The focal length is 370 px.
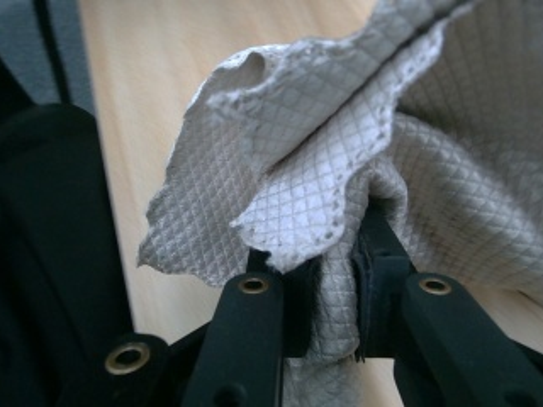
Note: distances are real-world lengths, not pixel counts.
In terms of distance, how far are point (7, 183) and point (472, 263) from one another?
0.24 m

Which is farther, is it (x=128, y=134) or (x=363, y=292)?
(x=128, y=134)

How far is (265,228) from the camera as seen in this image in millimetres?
81

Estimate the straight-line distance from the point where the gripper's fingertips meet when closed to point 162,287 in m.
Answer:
0.07

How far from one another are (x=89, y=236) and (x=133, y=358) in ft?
0.50

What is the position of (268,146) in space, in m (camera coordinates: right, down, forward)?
(0.000, -0.012, 0.080)

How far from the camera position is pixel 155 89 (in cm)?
18.8

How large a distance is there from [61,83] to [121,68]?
1.05 metres

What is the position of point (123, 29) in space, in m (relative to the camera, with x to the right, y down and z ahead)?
(-0.082, -0.096, 0.207)

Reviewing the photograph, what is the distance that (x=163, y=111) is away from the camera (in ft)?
0.60

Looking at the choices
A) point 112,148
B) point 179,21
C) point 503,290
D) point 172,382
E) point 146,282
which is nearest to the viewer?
point 172,382

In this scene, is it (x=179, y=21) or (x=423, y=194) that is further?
(x=179, y=21)

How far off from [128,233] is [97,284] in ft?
0.15

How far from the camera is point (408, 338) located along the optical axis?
66 mm

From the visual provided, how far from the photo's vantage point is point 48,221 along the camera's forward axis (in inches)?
8.02

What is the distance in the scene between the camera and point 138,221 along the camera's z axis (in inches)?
6.41

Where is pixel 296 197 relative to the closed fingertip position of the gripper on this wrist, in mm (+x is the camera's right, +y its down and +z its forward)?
(-9, -10, -34)

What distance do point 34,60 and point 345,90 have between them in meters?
1.33

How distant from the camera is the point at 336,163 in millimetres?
72

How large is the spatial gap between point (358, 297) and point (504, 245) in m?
0.06

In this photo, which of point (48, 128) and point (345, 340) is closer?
point (345, 340)

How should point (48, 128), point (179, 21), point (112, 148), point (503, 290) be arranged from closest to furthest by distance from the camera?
1. point (503, 290)
2. point (112, 148)
3. point (179, 21)
4. point (48, 128)

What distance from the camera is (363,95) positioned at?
0.07 metres

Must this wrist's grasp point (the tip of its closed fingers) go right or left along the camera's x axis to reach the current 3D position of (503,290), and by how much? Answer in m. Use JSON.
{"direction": "right", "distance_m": 0.062}

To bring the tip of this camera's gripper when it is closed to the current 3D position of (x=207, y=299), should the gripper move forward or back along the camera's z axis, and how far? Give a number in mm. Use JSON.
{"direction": "forward", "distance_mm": 33}

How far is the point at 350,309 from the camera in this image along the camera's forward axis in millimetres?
79

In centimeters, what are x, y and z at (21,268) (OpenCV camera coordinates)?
(-13.1, 3.4, 19.8)
